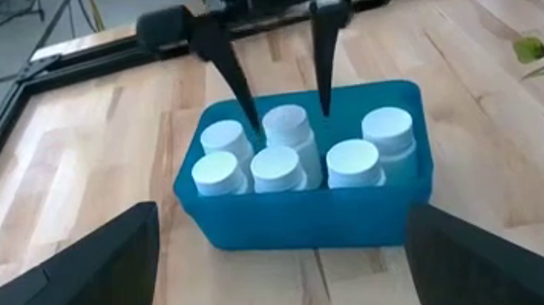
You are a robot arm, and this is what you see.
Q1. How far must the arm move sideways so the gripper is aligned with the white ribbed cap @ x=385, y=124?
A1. right: 3.7 inches

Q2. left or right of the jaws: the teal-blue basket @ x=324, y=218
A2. right

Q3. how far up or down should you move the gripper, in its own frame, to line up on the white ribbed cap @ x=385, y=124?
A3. down: 2.2 inches

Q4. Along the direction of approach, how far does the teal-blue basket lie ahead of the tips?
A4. 8.3 inches

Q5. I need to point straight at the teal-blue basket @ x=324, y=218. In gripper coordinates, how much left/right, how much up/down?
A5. right: 1.9 inches, down: 4.5 inches

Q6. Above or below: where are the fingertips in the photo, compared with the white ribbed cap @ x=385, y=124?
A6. below

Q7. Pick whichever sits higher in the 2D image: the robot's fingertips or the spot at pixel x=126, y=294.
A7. the robot's fingertips

